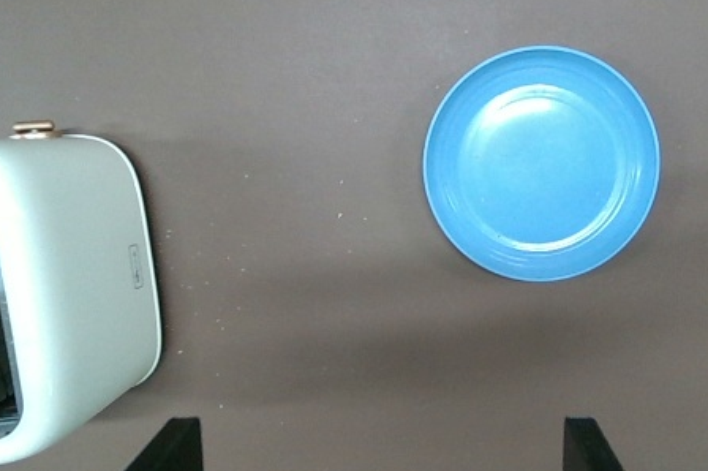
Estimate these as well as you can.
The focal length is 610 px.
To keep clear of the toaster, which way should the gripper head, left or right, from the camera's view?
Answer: right
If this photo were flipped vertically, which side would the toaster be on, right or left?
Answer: left
